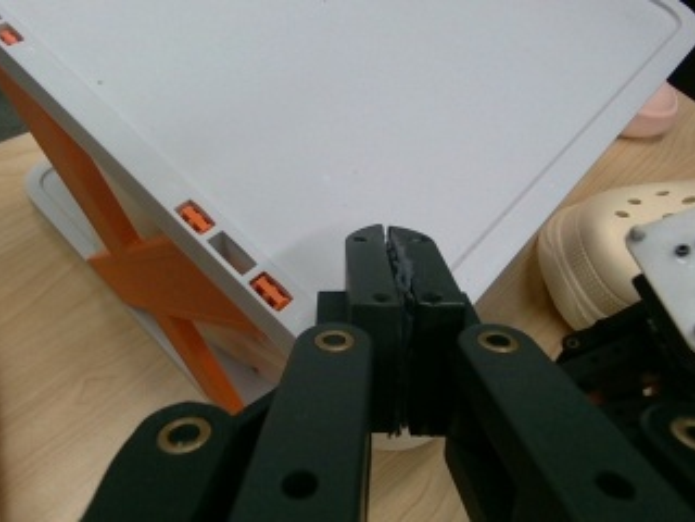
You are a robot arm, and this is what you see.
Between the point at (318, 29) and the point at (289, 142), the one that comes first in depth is the point at (289, 142).
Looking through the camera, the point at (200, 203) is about 11.4 cm away.
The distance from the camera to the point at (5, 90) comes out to 16.0 cm.
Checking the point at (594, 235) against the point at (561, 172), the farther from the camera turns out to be the point at (594, 235).
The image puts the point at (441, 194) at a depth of 13.3 cm.
